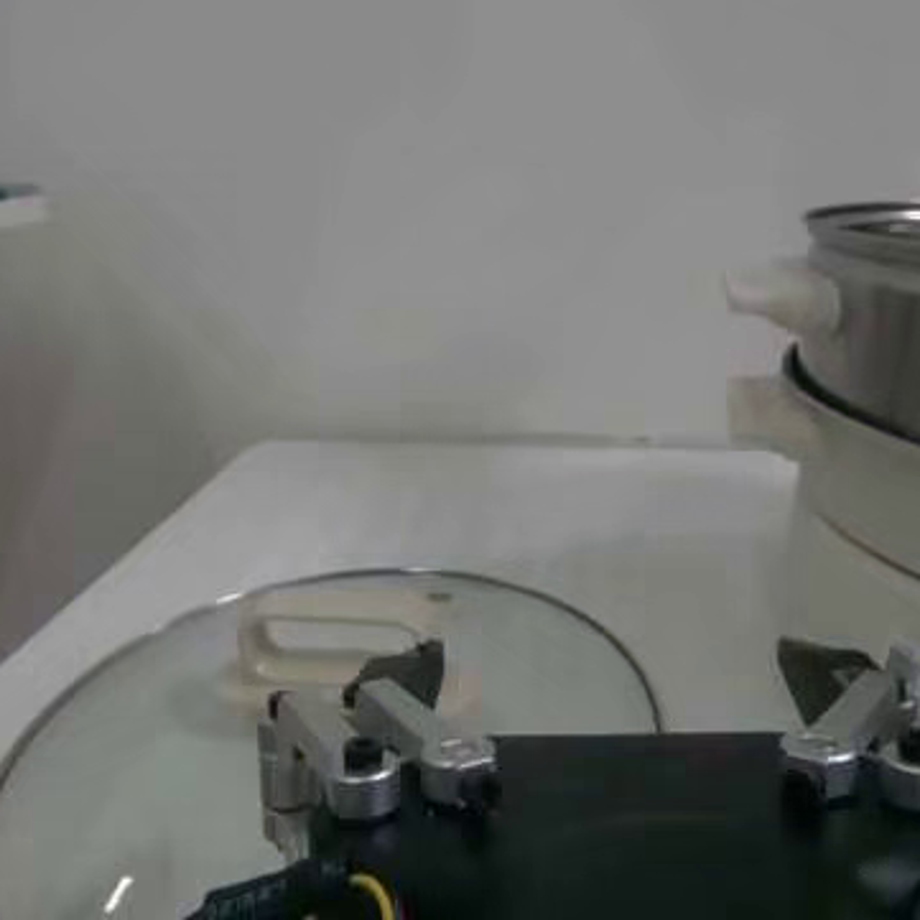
Any idea how wide the handle at pixel (781,289) is, in inches? Reply in plain English.
=> About 1.9 inches.
